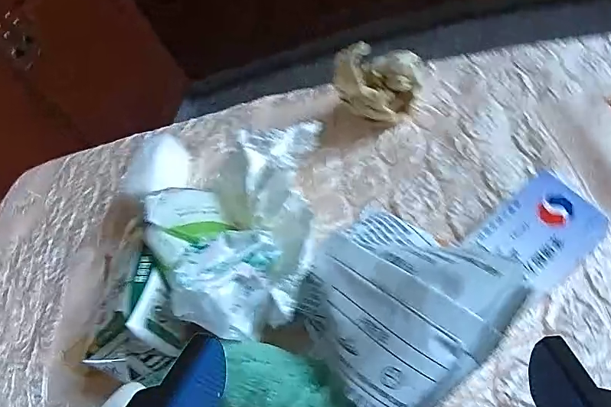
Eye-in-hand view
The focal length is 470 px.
Q1. The crumpled brown paper ball is not as close as the blue-white card at x=547, y=228 to which side edge of the photo, left or right?
A1. right

Q2. With y measured upward from the image's bottom edge, is the y of the blue-white card at x=547, y=228 less than the y of the crumpled brown paper ball?
A2. yes

Q3. After rotating the photo 90 degrees counterclockwise, is the crumpled brown paper ball higher or lower than the blue-white card at x=547, y=228?
A3. lower

